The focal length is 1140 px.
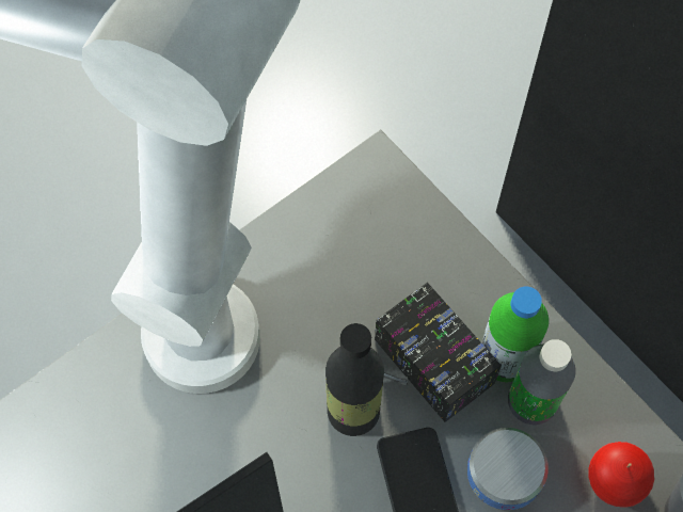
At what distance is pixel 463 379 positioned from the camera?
4.063ft

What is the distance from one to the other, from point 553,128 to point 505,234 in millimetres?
377

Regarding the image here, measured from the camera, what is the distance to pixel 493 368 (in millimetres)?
1244

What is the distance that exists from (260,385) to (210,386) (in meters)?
0.060

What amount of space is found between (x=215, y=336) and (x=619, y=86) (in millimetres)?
672

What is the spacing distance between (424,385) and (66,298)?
970mm

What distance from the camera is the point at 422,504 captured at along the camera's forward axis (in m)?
1.237

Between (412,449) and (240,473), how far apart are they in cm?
44.8

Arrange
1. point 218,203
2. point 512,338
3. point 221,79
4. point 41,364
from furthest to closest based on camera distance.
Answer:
point 41,364
point 512,338
point 218,203
point 221,79

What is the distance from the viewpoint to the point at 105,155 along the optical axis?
2159 millimetres

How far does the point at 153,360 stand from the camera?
50.35 inches

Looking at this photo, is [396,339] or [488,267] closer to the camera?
[396,339]

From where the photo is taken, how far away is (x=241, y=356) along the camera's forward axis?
128.0cm

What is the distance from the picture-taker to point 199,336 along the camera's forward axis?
1121 mm

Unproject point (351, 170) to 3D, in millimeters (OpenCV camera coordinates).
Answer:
(13, -107, 1421)

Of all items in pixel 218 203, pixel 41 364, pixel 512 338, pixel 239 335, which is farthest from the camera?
pixel 41 364

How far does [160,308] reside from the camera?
3.593 ft

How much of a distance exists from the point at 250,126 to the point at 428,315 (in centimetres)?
100.6

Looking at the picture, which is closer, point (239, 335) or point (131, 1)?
point (131, 1)

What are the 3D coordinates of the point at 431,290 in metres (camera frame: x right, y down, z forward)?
(0.102, 0.039, 1.283)

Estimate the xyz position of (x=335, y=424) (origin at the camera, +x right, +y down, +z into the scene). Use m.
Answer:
(-0.007, 0.186, 1.262)

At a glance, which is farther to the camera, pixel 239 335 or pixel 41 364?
pixel 41 364

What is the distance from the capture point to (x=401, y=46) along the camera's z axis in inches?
89.14
